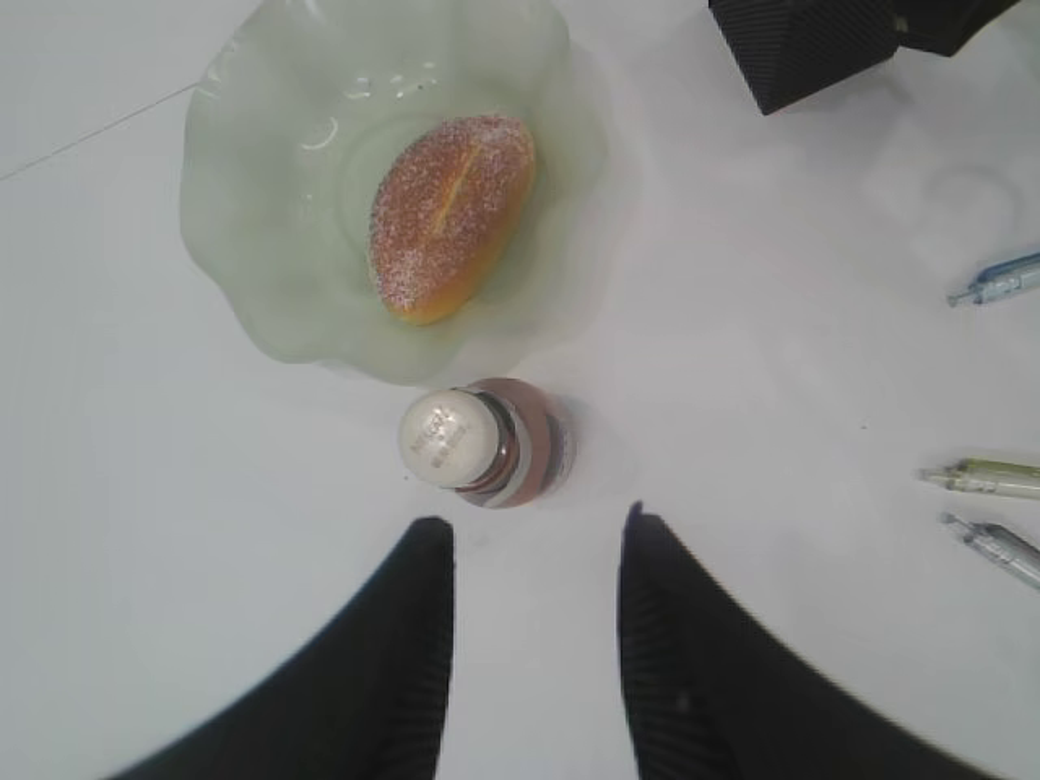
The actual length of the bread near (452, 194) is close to 4 inches.
